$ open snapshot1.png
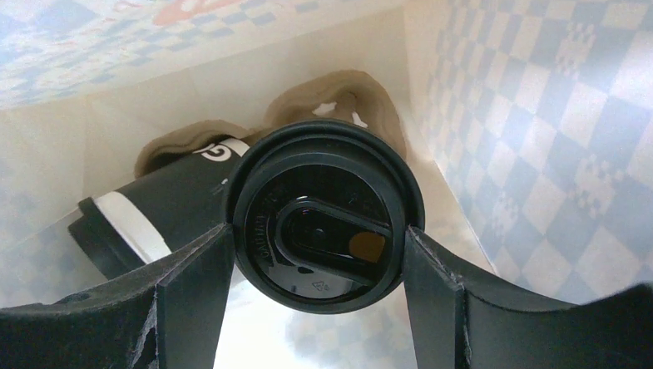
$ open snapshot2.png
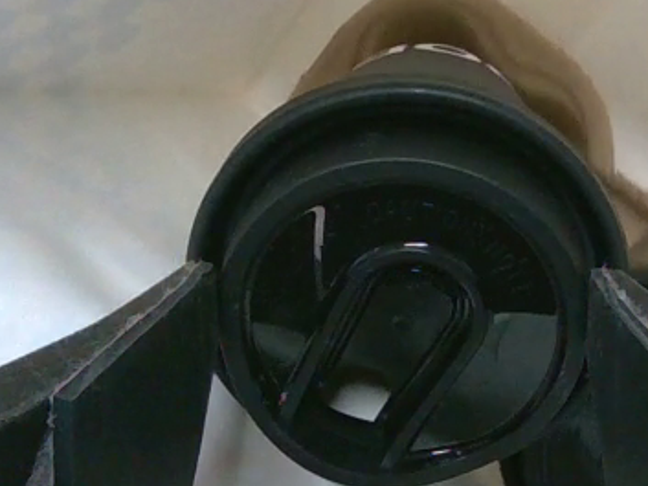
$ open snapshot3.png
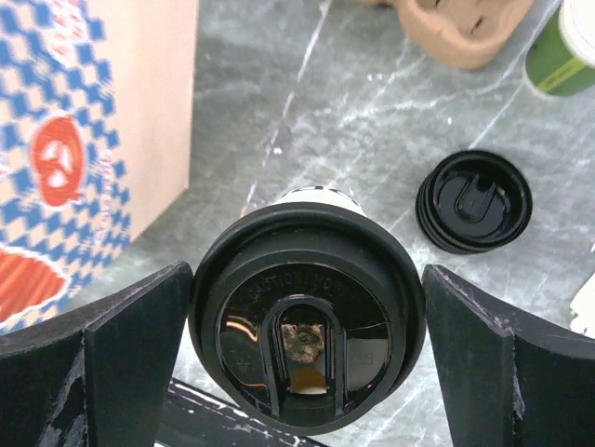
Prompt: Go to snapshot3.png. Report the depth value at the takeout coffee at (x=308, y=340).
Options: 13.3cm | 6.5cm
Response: 13.3cm

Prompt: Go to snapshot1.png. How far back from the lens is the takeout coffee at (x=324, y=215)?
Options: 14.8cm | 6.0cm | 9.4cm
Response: 14.8cm

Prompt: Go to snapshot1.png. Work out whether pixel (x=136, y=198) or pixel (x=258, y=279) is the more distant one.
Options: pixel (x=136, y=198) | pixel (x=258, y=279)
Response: pixel (x=136, y=198)

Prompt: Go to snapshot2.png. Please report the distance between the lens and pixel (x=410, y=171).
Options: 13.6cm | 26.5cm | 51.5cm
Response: 13.6cm

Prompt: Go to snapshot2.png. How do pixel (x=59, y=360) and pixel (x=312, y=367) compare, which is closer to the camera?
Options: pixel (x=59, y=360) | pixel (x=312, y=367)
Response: pixel (x=59, y=360)

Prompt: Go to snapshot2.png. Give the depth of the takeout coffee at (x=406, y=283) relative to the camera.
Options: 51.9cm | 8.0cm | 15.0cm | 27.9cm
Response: 15.0cm

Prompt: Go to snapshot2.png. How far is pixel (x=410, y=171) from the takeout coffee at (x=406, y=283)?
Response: 2.4cm

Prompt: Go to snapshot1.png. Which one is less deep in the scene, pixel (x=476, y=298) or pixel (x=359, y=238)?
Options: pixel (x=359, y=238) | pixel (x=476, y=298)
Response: pixel (x=476, y=298)

